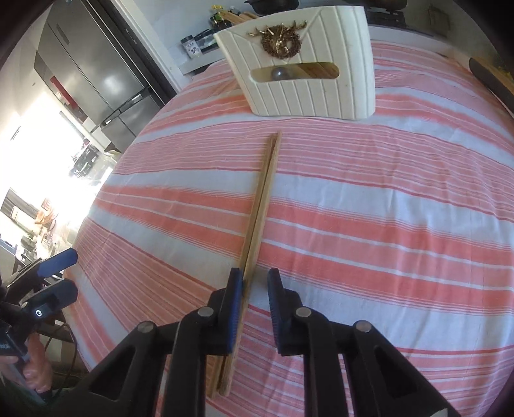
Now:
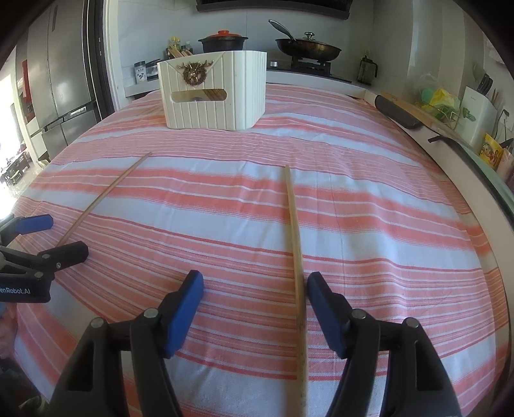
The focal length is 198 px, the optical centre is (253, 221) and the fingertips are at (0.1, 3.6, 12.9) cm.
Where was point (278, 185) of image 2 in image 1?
[437, 239]
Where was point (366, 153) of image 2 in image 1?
[498, 165]
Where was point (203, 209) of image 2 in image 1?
[351, 291]
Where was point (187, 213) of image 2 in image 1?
[330, 298]
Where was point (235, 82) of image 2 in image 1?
[350, 54]
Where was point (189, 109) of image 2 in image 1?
[282, 91]
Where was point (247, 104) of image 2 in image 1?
[368, 83]
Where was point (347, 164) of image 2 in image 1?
[490, 189]
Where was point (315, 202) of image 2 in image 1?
[470, 269]
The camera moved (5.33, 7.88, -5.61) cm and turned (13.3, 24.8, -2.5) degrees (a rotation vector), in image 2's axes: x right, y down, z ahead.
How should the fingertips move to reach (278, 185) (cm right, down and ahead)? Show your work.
Match in image 1: (437, 239)
Lens distortion: noticeable, but triangulation still works here
With the camera's turn undone = (437, 239) rotated by (-13.3, -24.8, 2.5) degrees = (320, 283)
Shift in y = 283 − 185 = 98 px
Pixels from centre = 283 − 221 = 62 px
Depth = (focal length × move down − pixels from centre × move ahead) ÷ shift = (198 × 7.88 − 62 × (-5.61)) ÷ 98 = (1560.24 − (-347.82)) ÷ 98 = 1908.06 ÷ 98 = 19.5 cm
Right of the camera ≈ 2.5 cm
Down from the camera ≈ -3.7 cm
From the fingertips = (right, down, depth) − fingertips = (2.5, -3.7, 19.5) − (0.1, 3.6, 12.9) = (2.4, -7.3, 6.6) cm
Between the fingers? no
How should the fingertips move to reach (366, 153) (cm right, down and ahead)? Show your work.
Match in image 1: (498, 165)
Lens distortion: too large to triangulate
Depth by eye ≈ 24.5 cm
Right of the camera ≈ 16.7 cm
Down from the camera ≈ -10.1 cm
From the fingertips = (right, down, depth) − fingertips = (16.7, -10.1, 24.5) − (0.1, 3.6, 12.9) = (16.6, -13.7, 11.6) cm
Between the fingers? no
